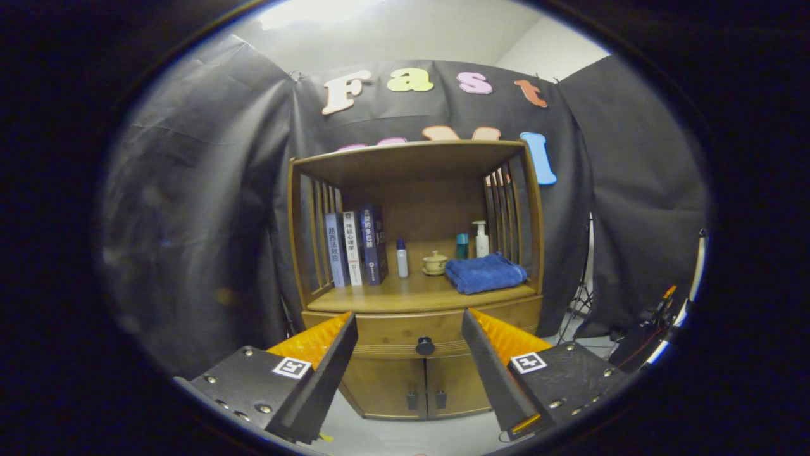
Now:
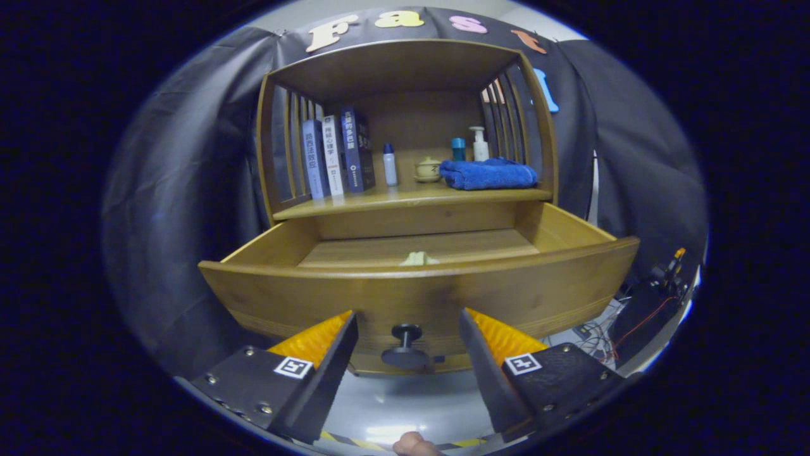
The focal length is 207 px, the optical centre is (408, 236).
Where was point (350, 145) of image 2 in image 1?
[369, 244]
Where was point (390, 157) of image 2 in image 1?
[402, 253]
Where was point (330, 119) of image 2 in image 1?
[350, 215]
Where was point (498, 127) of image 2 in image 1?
[498, 218]
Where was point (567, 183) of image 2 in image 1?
[562, 256]
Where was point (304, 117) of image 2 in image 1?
[326, 204]
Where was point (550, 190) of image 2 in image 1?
[536, 286]
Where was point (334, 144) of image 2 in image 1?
[354, 240]
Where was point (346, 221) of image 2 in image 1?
hidden
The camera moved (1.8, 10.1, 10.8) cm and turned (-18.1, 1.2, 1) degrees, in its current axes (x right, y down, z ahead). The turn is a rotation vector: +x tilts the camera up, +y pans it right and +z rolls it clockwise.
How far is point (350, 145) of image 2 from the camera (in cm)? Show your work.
Same point in image 1: (369, 244)
Lens distortion: too large to triangulate
Estimated depth ~ 45.9 cm
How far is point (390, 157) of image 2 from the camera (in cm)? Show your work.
Same point in image 1: (402, 253)
Lens distortion: too large to triangulate
Estimated depth ~ 53.6 cm
